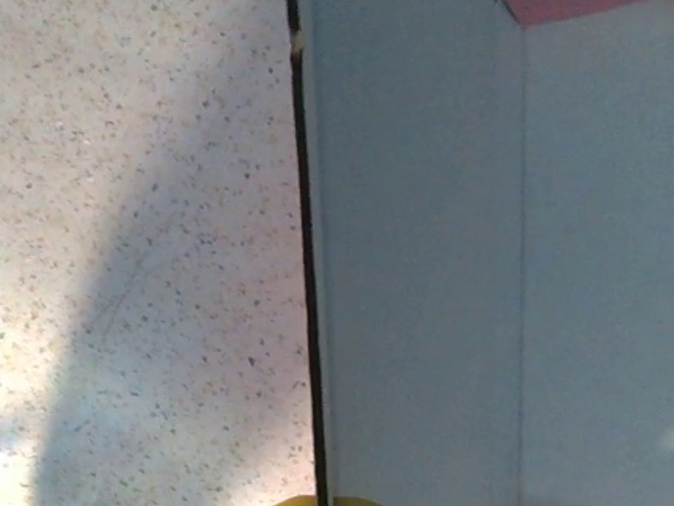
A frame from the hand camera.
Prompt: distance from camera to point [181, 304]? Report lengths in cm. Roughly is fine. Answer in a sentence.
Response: Point [181, 304] has a depth from the camera of 30cm.

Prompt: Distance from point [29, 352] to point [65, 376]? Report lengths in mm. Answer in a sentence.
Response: The distance separating point [65, 376] and point [29, 352] is roughly 32mm.

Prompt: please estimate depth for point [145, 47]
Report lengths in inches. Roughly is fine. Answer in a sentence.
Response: The depth of point [145, 47] is 12in.

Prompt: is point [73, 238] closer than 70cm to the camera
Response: Yep.

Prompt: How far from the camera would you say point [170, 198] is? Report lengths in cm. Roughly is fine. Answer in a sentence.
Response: Seen from the camera, point [170, 198] lies at a depth of 30cm.

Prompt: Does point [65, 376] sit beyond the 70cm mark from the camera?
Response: Nope.

